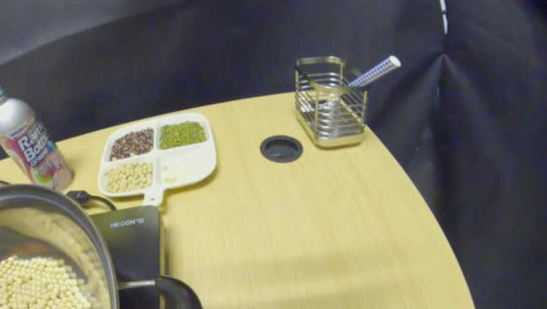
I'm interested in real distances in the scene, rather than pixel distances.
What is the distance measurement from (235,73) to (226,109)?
140 mm

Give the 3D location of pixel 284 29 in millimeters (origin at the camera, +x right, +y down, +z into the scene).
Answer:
(45, -262, 531)

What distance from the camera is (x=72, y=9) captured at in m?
0.394

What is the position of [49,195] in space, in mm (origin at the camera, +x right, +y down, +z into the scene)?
(-152, 27, 168)

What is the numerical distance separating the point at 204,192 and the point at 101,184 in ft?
0.455

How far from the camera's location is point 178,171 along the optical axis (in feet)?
1.135

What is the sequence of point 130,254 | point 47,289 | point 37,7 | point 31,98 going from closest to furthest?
point 47,289 → point 130,254 → point 37,7 → point 31,98

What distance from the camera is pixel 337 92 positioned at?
0.334 m

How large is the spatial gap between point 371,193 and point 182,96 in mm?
408

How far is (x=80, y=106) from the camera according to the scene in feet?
1.674

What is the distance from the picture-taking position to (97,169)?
0.378 meters

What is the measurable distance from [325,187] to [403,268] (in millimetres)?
128

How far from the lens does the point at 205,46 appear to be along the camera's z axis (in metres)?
0.518

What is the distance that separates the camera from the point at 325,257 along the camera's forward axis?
0.856 feet

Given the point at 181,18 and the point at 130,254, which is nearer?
the point at 130,254

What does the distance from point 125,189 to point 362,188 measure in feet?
0.894

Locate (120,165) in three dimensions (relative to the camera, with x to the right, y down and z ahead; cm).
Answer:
(-19.8, 1.2, 36.8)

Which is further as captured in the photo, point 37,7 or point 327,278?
point 37,7

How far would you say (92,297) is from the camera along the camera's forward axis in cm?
15.4

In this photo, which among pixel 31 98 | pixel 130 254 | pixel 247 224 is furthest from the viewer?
pixel 31 98

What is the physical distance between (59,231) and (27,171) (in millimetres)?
223

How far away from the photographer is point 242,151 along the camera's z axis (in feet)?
1.252
